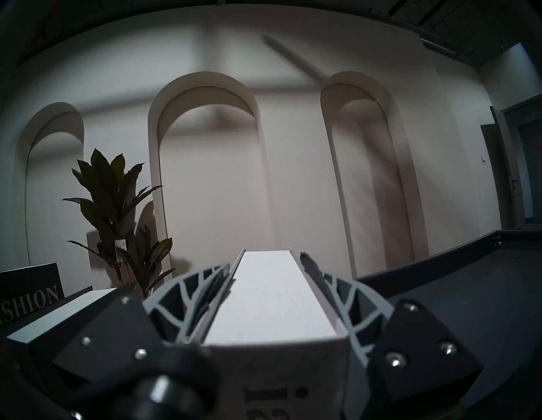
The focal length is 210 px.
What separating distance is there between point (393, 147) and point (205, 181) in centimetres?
174.6

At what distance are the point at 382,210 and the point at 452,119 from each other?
1.34 metres

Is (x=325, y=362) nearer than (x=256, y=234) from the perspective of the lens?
Yes

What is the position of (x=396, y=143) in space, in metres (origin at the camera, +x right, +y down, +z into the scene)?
(1.198, -0.631, 1.809)

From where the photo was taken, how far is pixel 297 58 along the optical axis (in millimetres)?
1567

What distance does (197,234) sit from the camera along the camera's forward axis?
1.51 meters

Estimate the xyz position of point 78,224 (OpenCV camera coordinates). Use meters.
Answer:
(-1.422, 0.097, 1.339)

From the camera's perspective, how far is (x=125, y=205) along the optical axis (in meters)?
1.17

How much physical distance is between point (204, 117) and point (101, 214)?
3.391 ft

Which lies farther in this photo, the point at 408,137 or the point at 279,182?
the point at 408,137

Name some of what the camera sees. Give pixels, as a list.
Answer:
- book (269, 296)

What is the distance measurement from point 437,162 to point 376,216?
0.79m

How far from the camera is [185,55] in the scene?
1415 millimetres

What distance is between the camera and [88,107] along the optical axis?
1255mm

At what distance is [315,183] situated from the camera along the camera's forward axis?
1488 mm

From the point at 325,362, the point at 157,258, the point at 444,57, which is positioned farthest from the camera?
the point at 444,57

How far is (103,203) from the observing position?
0.99 m

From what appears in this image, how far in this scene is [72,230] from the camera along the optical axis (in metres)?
1.33
